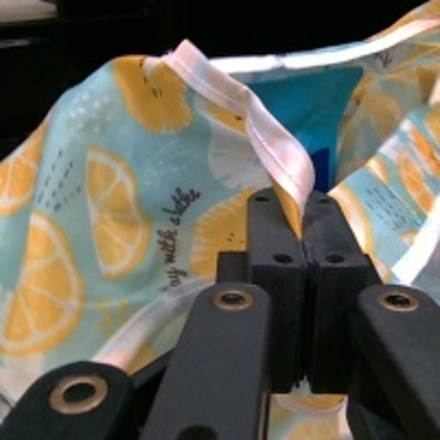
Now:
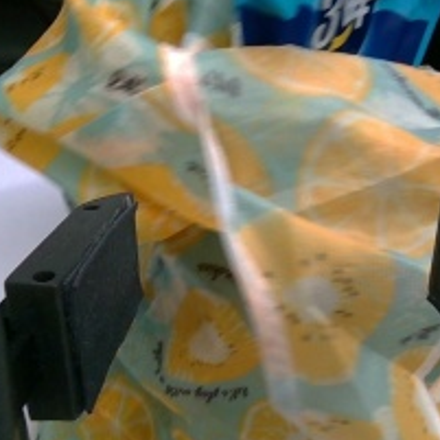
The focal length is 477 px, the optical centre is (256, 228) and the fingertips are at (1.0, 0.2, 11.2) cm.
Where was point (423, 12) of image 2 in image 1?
[319, 143]
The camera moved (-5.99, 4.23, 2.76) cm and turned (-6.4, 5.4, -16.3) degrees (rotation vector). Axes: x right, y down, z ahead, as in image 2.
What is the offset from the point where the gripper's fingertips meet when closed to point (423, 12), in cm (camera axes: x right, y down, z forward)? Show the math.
Same point in image 1: (319, 143)
Lens distortion: small
Corrected for the turn = (319, 143) rotated by (6.4, -5.4, 16.3) degrees = (304, 104)
Disparity in x = 304 - 423 = -119 px
Pixels from centre = 304 - 256 = 48 px
Depth = (focal length * move right - pixels from centre * move ahead) / disparity = (477 * (-5.99) - 48 * 2.76) / (-119) = (-2857.23 - 132.48) / (-119) = -2989.71 / (-119) = 25.1 cm
Right of the camera: about 8.9 cm
Down from the camera: about -11.5 cm
Offset = (right, down, depth) - fingertips = (8.9, -11.5, 25.1) - (1.0, 0.2, 11.2) = (7.9, -11.7, 13.9) cm
Between the fingers? no
